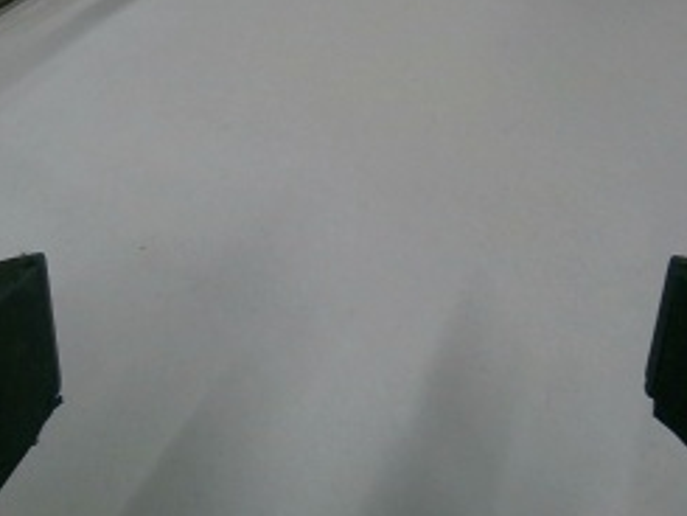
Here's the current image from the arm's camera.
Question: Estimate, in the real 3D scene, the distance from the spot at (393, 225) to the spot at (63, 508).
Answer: 4.1 inches

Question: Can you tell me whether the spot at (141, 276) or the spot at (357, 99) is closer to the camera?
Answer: The spot at (141, 276)

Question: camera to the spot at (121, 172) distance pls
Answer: 6.4 inches

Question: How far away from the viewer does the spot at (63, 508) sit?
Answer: 4.4 inches

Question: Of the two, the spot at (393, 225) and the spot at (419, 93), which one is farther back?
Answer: The spot at (419, 93)

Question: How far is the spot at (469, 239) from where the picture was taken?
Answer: 6.8 inches

